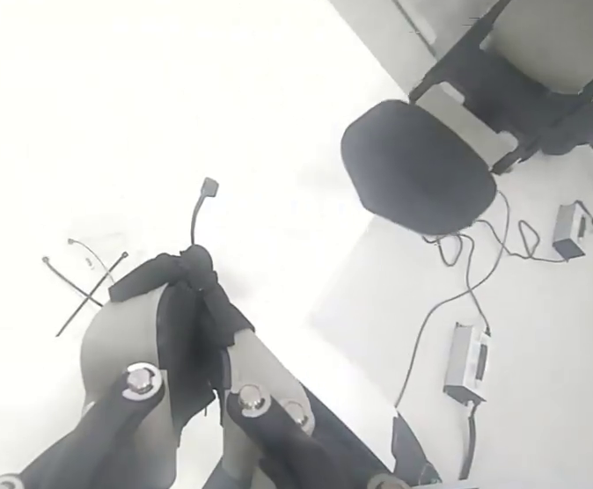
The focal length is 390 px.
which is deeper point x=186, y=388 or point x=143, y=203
I'd go with point x=143, y=203.
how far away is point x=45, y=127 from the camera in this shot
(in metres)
I'd estimate 0.333 m.
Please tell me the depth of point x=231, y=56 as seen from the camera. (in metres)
Estimated at 0.495 m.
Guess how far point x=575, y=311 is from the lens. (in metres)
It's 2.157 m away.
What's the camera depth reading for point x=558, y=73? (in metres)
I'd say 0.168 m.
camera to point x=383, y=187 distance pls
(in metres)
I'd say 0.167 m.
